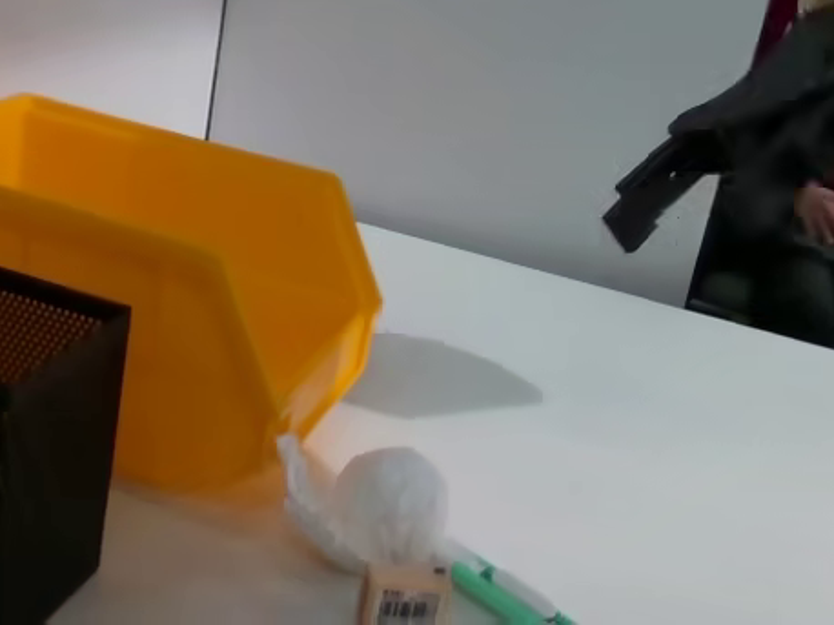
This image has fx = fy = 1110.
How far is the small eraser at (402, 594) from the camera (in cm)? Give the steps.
Actual size ~ 3.3 cm
Endpoints: (363, 594), (450, 594)
Apparent size = 450 - 363 = 87 px
Depth = focal length * actual size / apparent size = 1110 * 3.3 / 87 = 42.1 cm
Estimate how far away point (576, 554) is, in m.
0.494
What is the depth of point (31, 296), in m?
0.404
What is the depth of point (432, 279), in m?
0.793
